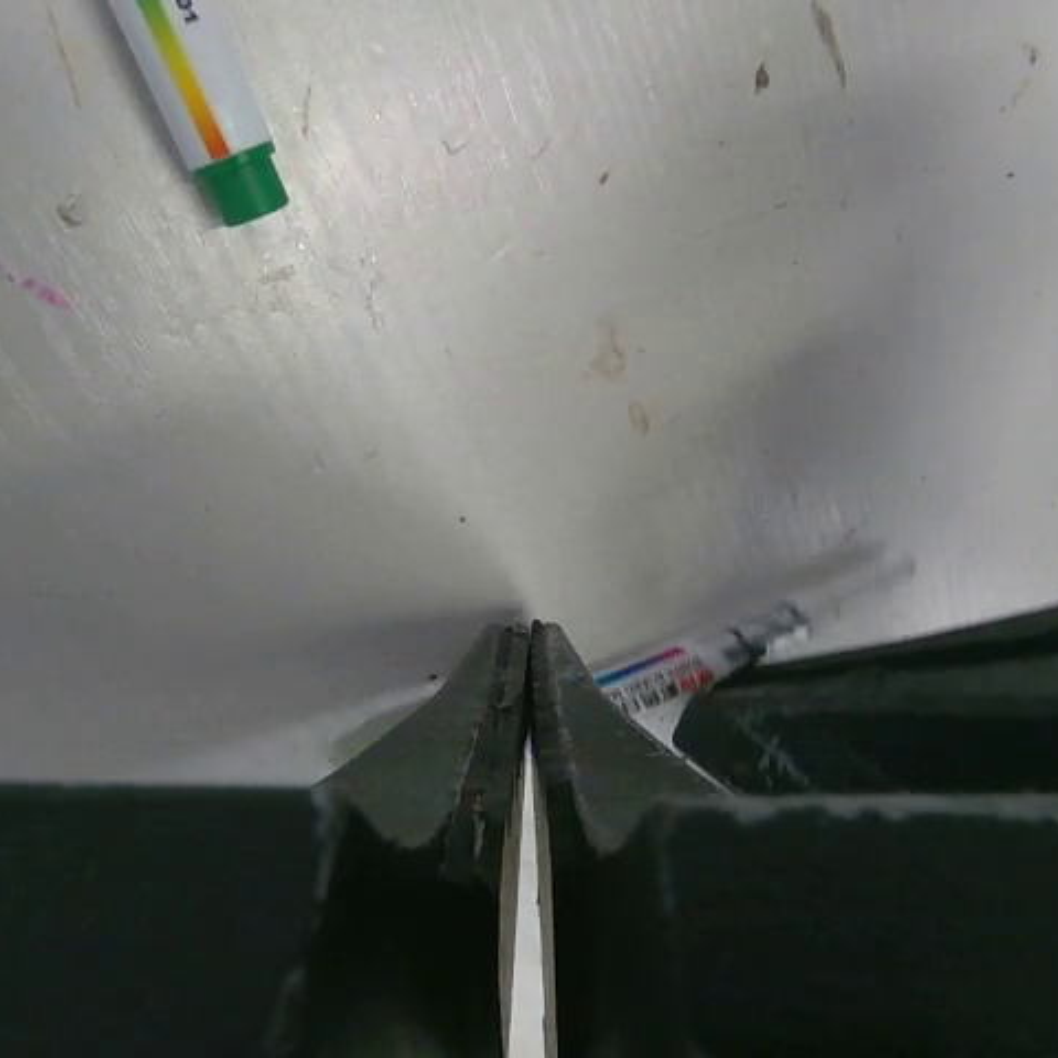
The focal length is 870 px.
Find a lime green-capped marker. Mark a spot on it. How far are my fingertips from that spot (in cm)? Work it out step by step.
Where the fingertips would meet: pixel (523, 642), depth ≈ 14.9 cm
Lime green-capped marker: pixel (177, 38), depth ≈ 9.6 cm
Ahead = object depth - fingertip depth = 9.6 - 14.9 = -5.3 cm
Right of the fingertips ≈ -3.9 cm
Down from the fingertips ≈ -7.4 cm
Straight-line distance = sqrt(ahead^2 + right^2 + down^2) = sqrt((-5.3)^2 + (-3.9)^2 + (-7.4)^2) = 9.9 cm
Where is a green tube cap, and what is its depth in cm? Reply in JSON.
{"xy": [245, 188], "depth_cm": 10.5}
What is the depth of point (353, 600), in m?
0.136
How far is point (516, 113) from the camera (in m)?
0.126
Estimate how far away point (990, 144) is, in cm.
17.5
